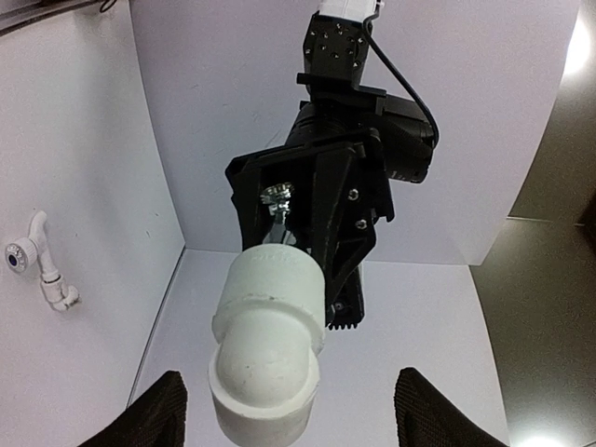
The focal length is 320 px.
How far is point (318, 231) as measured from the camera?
0.464ft

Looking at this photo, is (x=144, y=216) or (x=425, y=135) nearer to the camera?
(x=425, y=135)

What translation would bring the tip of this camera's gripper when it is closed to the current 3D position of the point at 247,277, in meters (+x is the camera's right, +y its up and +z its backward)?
(-0.016, 0.035, -0.005)

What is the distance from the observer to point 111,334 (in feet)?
1.801

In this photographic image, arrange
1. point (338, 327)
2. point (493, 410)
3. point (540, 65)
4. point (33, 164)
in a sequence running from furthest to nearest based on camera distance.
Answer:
point (493, 410) > point (540, 65) > point (33, 164) > point (338, 327)

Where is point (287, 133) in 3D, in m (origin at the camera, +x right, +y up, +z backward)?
(-0.009, 0.205, -0.708)

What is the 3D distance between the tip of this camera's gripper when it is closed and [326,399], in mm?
679

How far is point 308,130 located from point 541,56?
0.678 metres

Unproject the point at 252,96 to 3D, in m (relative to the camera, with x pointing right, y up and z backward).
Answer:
(-0.083, 0.275, -0.652)

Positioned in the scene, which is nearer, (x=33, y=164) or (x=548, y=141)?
(x=33, y=164)

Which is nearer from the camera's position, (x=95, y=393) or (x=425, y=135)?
(x=425, y=135)

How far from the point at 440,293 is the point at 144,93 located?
969mm

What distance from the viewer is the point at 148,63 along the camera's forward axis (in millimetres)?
598

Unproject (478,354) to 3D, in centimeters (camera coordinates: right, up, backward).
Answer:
(51.0, -35.5, -72.6)

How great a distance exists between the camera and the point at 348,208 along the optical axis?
17.2 centimetres

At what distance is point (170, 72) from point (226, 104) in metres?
0.148

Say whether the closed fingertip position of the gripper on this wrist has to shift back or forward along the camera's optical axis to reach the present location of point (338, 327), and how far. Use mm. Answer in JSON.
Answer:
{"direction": "forward", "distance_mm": 147}

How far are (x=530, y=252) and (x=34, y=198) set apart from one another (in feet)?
4.784

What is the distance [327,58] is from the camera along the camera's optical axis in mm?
250

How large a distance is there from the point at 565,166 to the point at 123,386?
1705 millimetres

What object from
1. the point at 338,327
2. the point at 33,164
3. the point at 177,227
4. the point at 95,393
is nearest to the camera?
the point at 338,327

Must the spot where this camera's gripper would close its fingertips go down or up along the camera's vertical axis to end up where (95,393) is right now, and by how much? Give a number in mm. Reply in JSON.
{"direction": "down", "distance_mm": 269}

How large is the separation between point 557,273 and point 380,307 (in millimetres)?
778

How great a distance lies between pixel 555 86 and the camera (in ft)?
1.724

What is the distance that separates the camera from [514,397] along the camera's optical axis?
0.622 meters

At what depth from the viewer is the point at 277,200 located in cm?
16.5

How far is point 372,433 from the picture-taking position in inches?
23.65
